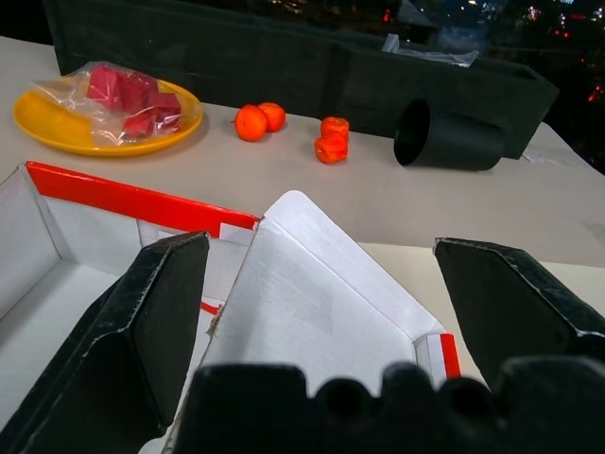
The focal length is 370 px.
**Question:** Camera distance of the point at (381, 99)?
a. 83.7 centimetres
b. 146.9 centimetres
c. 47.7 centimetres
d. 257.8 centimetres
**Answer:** c

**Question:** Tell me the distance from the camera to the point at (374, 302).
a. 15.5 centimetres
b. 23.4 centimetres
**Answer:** b

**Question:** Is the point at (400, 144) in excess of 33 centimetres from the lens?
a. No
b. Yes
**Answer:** b

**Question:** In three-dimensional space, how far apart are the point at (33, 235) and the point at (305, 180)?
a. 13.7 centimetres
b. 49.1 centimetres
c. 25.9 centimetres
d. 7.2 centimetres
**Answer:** c

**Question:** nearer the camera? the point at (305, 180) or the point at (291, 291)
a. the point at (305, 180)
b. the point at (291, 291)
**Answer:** b

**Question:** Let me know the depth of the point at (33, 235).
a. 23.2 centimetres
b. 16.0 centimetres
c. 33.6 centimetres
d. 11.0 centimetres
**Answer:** a

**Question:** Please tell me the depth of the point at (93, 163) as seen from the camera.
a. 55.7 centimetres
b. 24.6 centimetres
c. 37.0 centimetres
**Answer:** c

